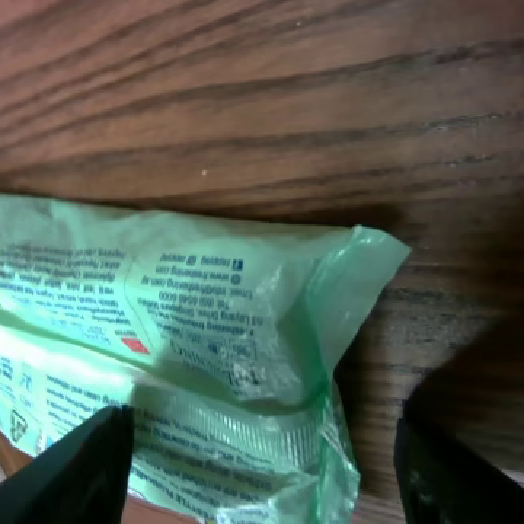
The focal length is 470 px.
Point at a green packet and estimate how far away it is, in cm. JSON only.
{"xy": [155, 328], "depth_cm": 8.9}
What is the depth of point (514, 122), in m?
0.065
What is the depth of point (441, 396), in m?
0.088
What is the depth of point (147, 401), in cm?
9.5
